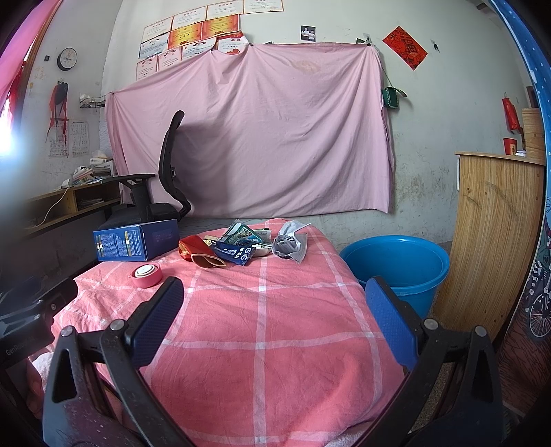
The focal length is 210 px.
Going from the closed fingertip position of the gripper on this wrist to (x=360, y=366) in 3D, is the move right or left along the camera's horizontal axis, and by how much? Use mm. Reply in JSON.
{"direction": "right", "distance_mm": 69}

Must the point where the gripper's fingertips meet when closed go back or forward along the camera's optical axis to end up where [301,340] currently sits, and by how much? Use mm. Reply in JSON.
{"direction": "forward", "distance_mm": 38}

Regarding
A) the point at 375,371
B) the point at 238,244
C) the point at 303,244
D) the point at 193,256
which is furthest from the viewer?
the point at 238,244

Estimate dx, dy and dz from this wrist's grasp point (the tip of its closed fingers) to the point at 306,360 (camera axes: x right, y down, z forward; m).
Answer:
(0.028, 0.080, 0.015)

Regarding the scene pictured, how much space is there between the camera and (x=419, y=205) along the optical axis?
124.5 centimetres

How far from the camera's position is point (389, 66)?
99.9 cm

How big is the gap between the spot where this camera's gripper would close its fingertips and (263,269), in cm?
18.4

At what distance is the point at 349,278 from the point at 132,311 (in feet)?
0.997

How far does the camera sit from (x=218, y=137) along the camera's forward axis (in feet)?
3.807

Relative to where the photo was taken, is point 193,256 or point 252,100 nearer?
point 193,256

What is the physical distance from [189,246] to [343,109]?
116.2cm

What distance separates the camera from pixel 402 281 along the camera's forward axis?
48.9 centimetres

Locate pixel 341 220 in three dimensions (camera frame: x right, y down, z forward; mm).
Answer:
(445, 6, 1297)

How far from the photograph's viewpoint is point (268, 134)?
1.151m

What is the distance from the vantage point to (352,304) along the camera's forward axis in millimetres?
212

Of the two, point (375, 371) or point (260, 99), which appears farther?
point (260, 99)

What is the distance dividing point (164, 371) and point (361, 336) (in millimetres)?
183

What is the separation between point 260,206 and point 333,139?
58.4 centimetres

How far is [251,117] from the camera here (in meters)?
1.129

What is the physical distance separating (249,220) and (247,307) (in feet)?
3.560

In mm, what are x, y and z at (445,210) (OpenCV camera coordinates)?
(1355, -68, 1240)

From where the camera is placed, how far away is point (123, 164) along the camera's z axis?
115.5 cm

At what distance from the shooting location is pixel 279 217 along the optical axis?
126.8 centimetres

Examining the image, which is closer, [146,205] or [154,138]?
[146,205]

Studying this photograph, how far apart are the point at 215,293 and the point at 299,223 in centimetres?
21.6

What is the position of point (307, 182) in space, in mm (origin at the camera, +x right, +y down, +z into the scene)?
(205, -213, 1199)

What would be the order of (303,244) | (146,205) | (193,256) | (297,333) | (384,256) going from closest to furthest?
(297,333), (193,256), (303,244), (384,256), (146,205)
